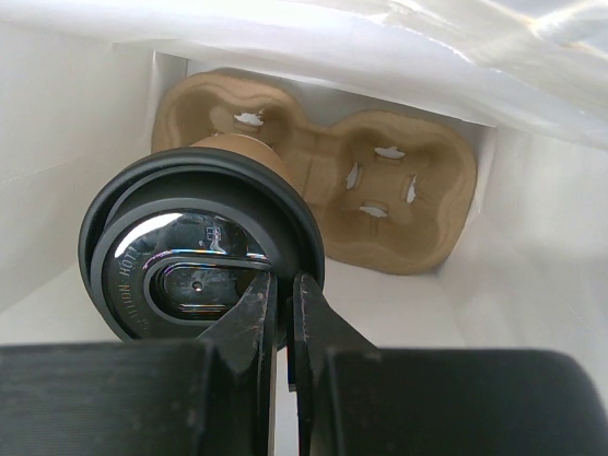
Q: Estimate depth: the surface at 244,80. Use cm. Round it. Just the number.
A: 31
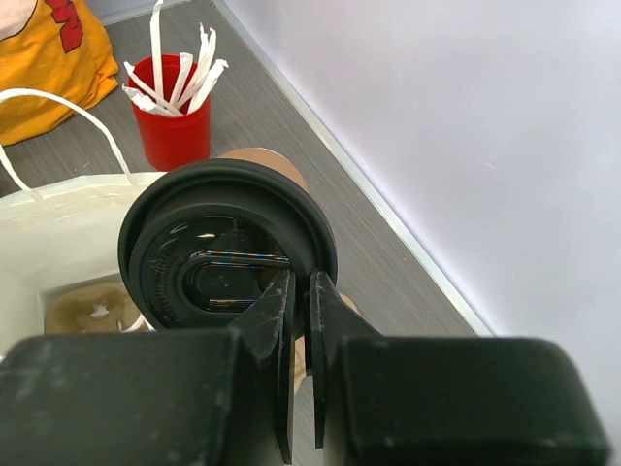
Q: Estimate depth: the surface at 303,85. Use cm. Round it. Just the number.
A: 75
